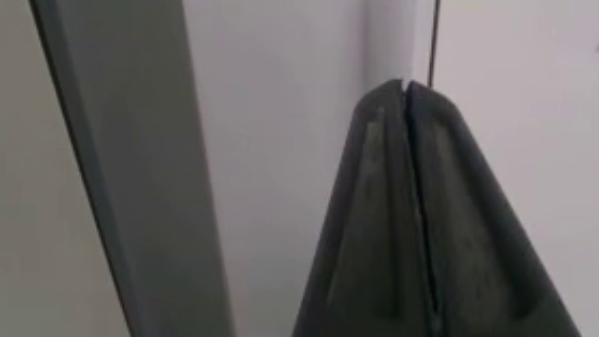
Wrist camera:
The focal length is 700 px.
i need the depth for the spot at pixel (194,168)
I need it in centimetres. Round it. Maybe 66 centimetres.
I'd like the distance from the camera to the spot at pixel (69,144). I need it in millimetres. 378 millimetres.
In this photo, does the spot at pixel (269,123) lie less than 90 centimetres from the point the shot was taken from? yes
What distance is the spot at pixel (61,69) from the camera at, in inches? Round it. Estimated at 14 inches.
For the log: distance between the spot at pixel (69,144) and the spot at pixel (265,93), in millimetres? Approximately 321 millimetres.
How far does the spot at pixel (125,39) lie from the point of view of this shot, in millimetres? That's 440 millimetres.
